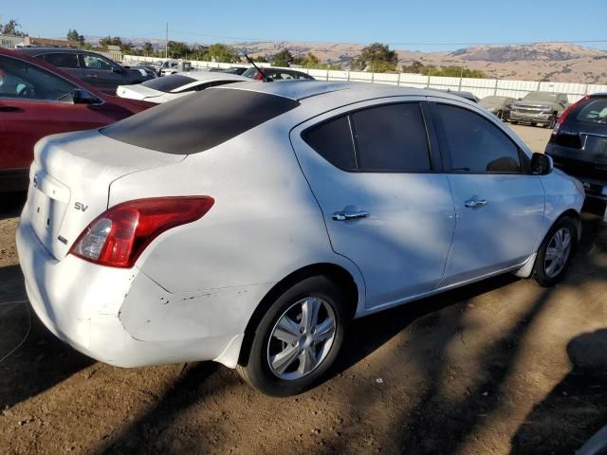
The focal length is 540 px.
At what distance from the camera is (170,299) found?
2289 millimetres

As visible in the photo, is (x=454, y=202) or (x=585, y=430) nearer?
(x=585, y=430)

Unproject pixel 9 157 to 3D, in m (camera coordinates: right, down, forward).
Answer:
(-2.80, -0.66, 5.15)

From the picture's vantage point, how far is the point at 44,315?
2.55 metres

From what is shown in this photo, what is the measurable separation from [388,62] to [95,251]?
65.6 meters

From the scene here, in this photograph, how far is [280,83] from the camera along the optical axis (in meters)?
3.39

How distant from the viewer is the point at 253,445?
255 centimetres

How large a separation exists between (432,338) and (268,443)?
1522 mm

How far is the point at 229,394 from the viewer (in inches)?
114

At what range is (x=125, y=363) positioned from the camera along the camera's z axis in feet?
7.75

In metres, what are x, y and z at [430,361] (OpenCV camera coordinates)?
(0.79, 0.84, 3.38)

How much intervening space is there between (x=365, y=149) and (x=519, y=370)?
65.9 inches

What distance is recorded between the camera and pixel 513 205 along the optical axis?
12.6 ft

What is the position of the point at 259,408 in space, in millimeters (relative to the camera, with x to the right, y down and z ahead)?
(-229, 940, 2818)

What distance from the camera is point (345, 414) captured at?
282cm

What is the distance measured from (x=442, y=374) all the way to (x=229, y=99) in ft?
6.82

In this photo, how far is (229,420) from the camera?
2.70m

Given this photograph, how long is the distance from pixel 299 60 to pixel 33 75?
208 ft

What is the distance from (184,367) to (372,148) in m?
1.65

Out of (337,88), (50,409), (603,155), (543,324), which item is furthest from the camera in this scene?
(603,155)

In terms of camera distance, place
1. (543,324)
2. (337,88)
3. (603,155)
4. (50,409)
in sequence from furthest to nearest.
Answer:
(603,155) > (543,324) > (337,88) > (50,409)

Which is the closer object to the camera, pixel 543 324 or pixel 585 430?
pixel 585 430
